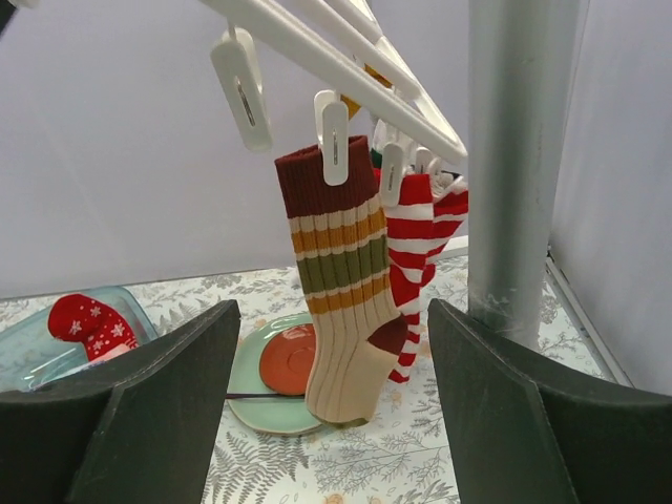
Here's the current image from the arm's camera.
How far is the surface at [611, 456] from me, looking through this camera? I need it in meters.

Around 0.054 m.

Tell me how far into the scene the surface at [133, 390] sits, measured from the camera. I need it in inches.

Around 2.9 in.

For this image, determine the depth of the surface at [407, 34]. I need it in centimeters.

Around 56.7 cm.

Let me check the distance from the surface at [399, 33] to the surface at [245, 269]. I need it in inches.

Around 19.5 in.

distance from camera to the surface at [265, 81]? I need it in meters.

Around 0.608 m.

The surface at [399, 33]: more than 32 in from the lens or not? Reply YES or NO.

NO.

